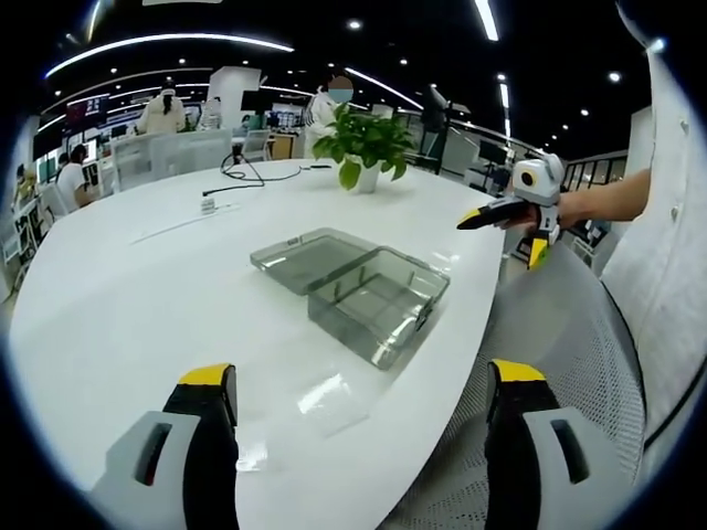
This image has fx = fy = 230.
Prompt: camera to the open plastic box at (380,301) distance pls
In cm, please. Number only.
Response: 31.6

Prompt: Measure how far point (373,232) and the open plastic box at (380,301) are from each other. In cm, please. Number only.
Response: 23.6

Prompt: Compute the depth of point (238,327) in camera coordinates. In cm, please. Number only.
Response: 23.2

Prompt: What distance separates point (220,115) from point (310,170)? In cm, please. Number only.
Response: 331.6

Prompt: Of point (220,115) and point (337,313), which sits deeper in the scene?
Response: point (220,115)

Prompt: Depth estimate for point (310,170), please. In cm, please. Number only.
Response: 101.9

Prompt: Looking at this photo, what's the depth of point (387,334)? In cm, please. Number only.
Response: 26.7

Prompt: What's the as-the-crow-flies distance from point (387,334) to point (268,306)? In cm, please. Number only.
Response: 14.9

